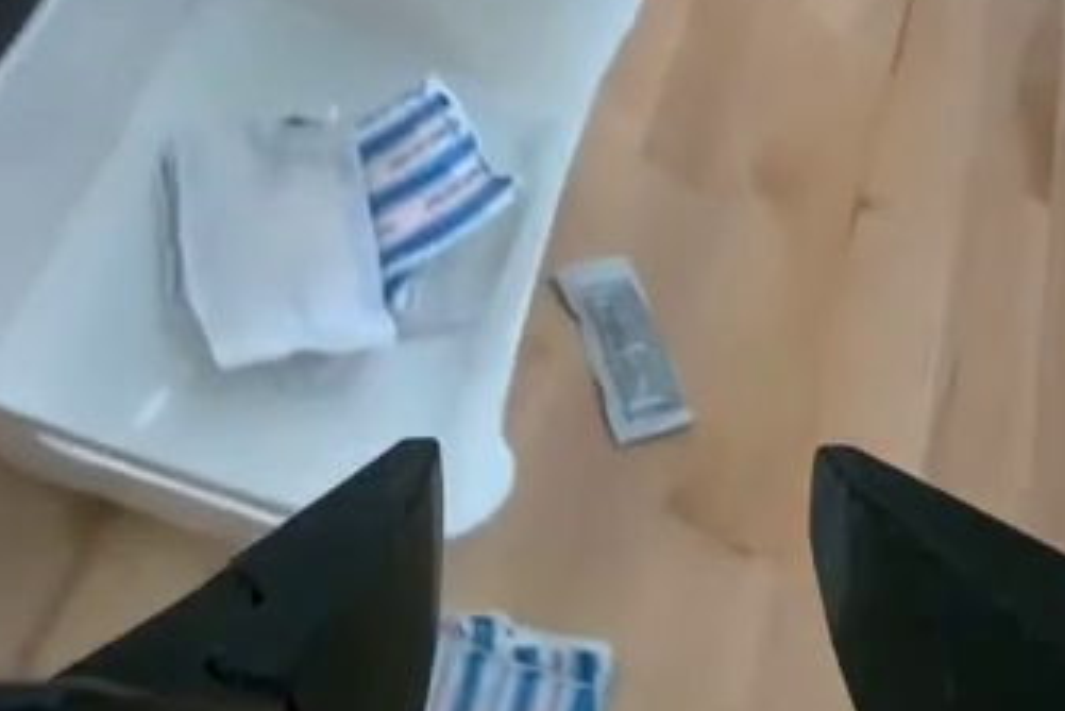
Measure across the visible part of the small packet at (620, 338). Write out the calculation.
Actual size ≈ 6.3 cm
Edge pixels: (592, 261), (656, 435)
Size in the image = √((656 - 592)² + (435 - 261)²) = 185 px
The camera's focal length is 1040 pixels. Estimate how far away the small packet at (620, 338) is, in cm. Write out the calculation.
Distance from the camera = focal length × actual size / size in the image = 1040 × 6.3 / 185 = 35.4 cm
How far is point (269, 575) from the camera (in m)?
0.074
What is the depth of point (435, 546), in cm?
9.8
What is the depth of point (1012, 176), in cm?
44.5
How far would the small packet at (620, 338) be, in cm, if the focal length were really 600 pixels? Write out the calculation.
Distance from the camera = focal length × actual size / size in the image = 600 × 6.3 / 185 = 20.4 cm
